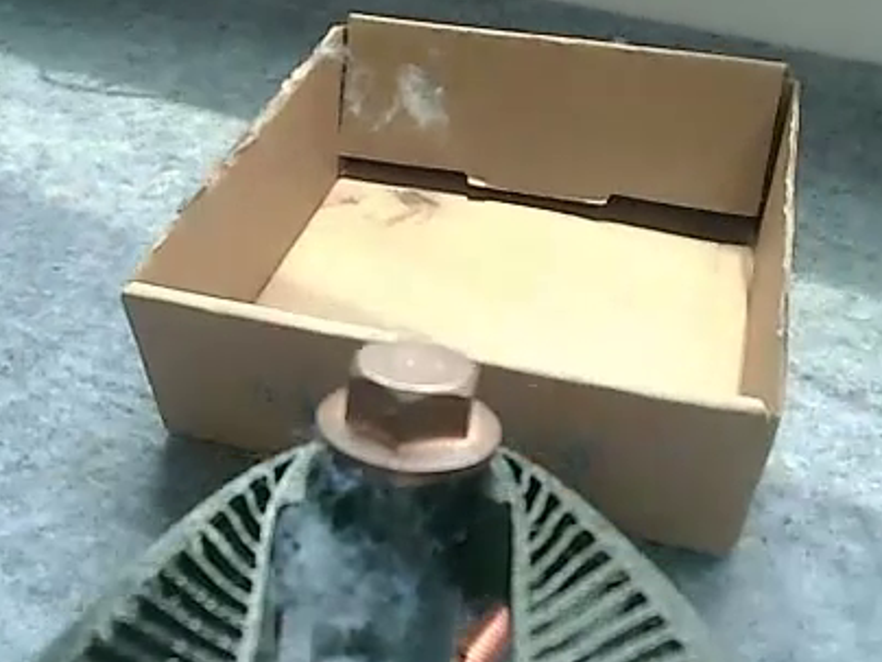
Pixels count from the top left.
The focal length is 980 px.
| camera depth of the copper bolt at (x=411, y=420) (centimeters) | 10.4 |
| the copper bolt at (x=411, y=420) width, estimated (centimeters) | 1.8 |
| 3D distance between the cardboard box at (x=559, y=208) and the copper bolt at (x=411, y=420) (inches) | 9.6 |
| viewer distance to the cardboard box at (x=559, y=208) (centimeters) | 34.0 |
